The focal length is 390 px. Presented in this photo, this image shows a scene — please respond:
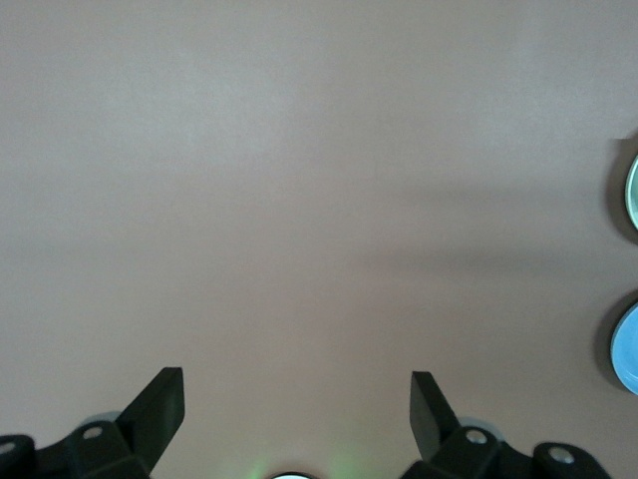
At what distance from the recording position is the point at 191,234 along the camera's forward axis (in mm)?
593

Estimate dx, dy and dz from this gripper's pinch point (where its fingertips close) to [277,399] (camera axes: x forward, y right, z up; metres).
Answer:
(0.489, -0.065, -0.202)

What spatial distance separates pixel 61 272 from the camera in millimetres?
615

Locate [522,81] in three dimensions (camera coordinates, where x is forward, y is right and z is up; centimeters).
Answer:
(52.6, 27.6, 22.3)

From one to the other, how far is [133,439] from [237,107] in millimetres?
505

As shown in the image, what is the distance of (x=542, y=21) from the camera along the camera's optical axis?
508 mm

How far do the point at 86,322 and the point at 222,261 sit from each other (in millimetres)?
259

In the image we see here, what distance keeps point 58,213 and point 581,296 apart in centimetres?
82.2

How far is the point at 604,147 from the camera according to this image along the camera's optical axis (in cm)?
54.3

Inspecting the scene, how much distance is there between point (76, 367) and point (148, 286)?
0.204m

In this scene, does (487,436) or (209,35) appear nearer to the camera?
(487,436)

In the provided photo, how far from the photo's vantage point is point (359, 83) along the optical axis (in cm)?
53.4

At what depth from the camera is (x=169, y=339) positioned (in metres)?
0.636

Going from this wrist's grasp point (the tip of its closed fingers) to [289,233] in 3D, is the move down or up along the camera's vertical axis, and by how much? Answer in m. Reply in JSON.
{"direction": "up", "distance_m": 0.079}

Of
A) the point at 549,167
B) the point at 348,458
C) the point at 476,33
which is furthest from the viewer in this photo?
the point at 348,458

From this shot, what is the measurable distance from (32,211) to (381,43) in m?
0.578

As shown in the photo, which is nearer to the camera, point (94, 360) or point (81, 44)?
point (81, 44)

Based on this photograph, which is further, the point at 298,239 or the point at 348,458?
the point at 348,458

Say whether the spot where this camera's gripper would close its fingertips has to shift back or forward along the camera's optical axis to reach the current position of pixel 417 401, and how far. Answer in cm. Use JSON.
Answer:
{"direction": "back", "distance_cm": 2.4}

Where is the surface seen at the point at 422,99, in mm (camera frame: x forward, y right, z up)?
(536, 139, 201)

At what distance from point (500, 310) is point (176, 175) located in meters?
0.539

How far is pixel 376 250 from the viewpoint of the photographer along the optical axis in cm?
59.0

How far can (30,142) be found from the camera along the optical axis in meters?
0.568

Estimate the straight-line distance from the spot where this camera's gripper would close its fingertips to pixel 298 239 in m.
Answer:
0.431

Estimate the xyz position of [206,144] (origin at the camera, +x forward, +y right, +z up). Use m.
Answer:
(0.560, -0.168, 0.145)

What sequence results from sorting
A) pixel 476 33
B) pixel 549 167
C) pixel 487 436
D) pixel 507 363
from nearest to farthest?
pixel 487 436 < pixel 476 33 < pixel 549 167 < pixel 507 363

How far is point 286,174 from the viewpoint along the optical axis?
56.7 cm
